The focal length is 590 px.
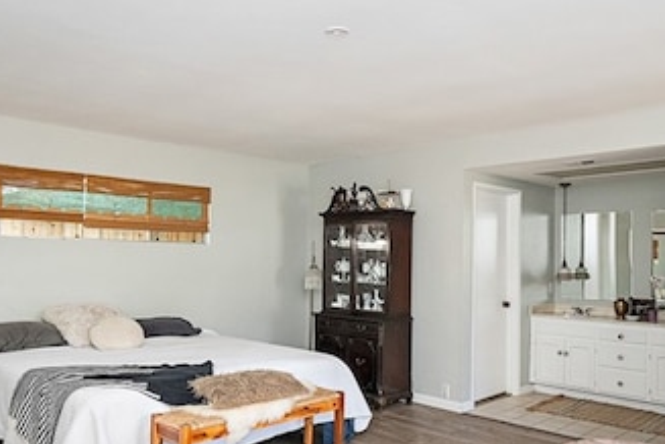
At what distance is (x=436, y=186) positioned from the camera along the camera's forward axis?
217 inches

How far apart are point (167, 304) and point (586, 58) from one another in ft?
13.6

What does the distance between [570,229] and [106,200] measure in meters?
4.68

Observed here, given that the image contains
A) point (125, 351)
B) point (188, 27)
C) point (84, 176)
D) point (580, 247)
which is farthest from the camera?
point (580, 247)

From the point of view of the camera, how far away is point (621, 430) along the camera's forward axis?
4582 millimetres

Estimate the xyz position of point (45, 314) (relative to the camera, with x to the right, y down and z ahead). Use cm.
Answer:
(-226, 75, 480)

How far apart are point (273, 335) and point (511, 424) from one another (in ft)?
9.01

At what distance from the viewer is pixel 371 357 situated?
5.35 metres

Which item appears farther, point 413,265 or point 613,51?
point 413,265

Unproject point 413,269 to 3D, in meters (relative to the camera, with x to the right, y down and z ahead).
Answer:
(0.80, 0.48, 5.66)

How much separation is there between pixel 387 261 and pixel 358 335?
735 millimetres

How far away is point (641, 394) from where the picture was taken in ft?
17.0

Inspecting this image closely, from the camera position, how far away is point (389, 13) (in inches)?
105

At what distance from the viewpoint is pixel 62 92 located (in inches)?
160

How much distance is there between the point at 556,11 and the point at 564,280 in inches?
169

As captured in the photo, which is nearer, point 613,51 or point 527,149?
point 613,51

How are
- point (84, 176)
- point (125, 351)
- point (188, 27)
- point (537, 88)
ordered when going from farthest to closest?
1. point (84, 176)
2. point (125, 351)
3. point (537, 88)
4. point (188, 27)

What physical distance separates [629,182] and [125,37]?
16.1ft

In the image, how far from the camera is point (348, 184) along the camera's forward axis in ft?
20.7

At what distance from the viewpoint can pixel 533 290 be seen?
6145mm

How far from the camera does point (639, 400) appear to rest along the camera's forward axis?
5.22 m

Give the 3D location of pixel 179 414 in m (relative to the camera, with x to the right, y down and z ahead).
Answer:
(-0.82, 1.06, 3.21)
